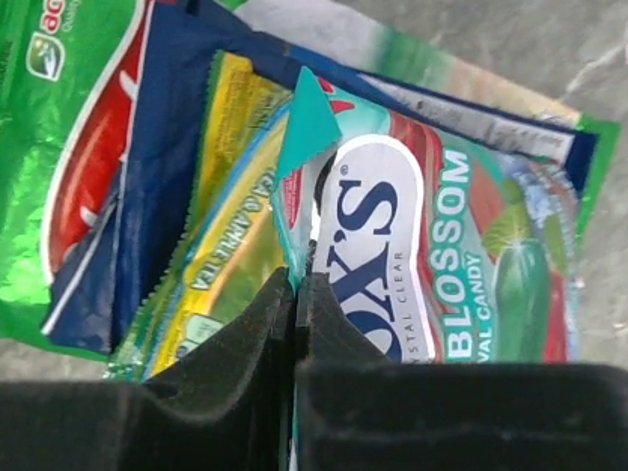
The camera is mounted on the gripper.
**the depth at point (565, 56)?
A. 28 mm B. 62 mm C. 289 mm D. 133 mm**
C. 289 mm

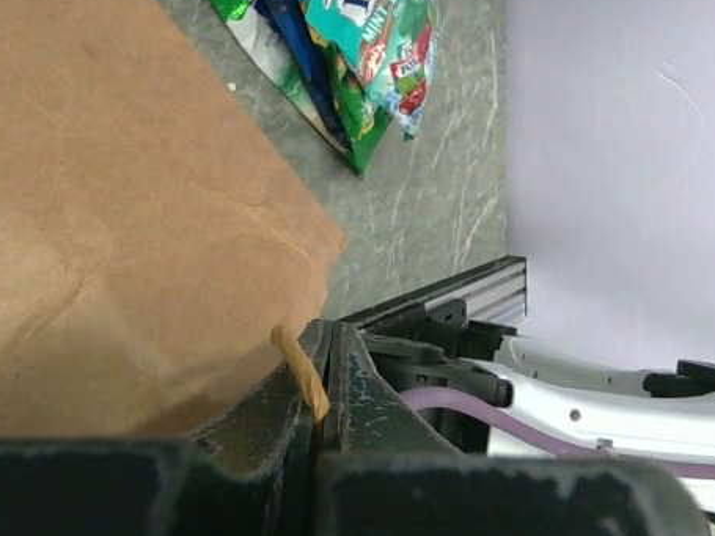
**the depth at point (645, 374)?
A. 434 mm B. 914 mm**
A. 434 mm

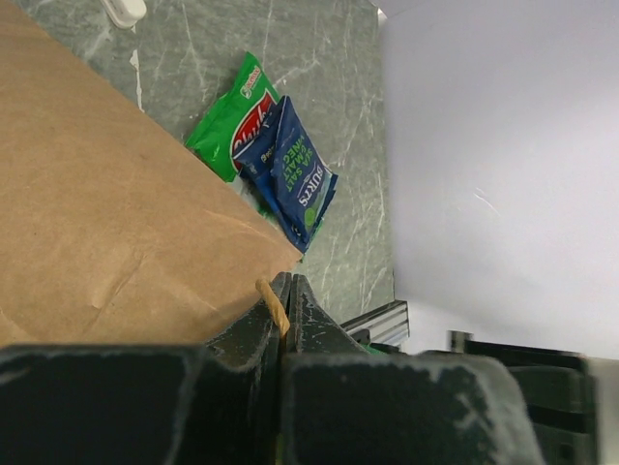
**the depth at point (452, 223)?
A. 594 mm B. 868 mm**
B. 868 mm

